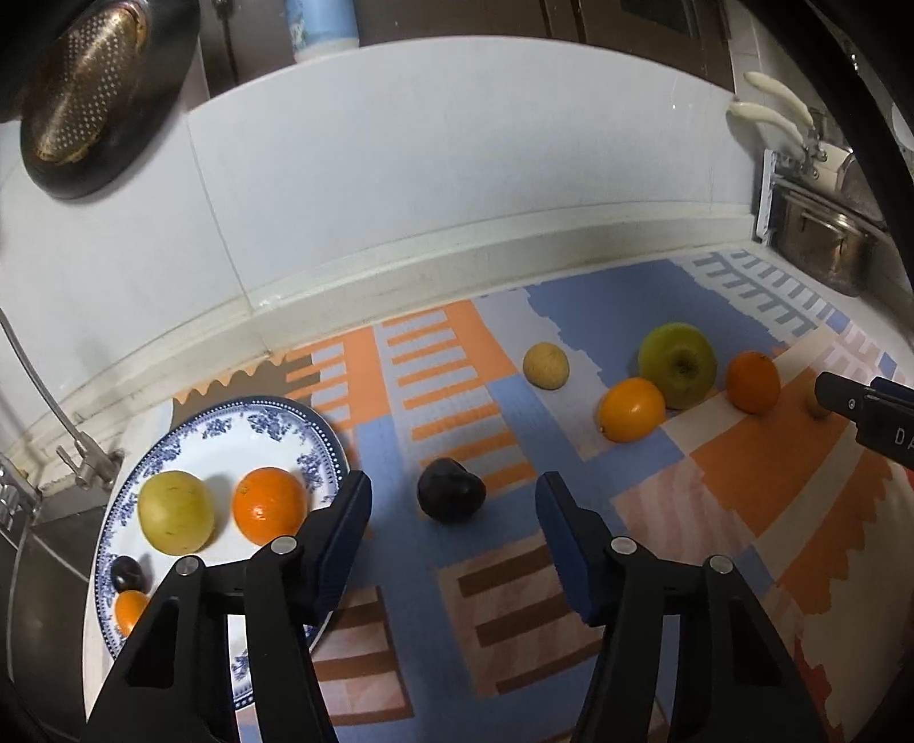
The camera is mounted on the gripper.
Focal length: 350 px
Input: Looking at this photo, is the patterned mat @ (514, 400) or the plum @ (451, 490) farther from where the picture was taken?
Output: the patterned mat
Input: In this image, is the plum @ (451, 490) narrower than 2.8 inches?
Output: yep
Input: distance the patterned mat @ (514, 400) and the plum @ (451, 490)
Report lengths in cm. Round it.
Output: 8 centimeters
